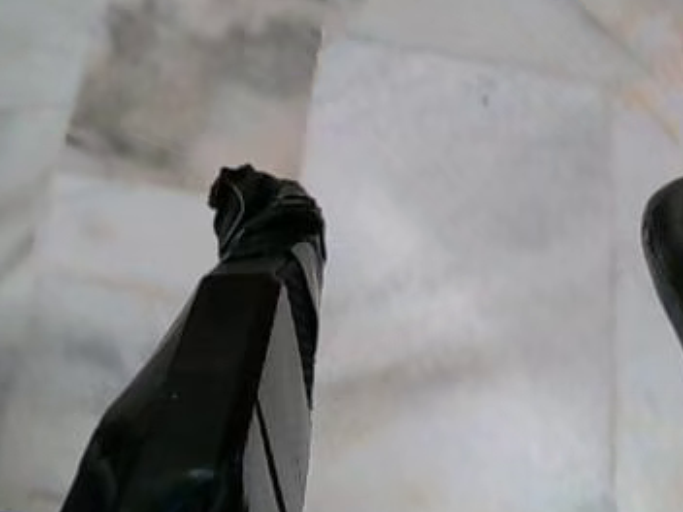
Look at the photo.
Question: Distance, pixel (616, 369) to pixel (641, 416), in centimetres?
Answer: approx. 4.4cm

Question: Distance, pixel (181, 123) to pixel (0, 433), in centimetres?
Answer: approx. 37.7cm

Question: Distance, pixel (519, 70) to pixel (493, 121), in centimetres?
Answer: approx. 6.6cm

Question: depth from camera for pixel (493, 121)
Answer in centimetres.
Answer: approx. 80.1cm

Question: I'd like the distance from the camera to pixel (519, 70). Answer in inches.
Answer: approx. 32.1in

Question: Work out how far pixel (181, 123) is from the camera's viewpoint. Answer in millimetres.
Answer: approx. 898mm

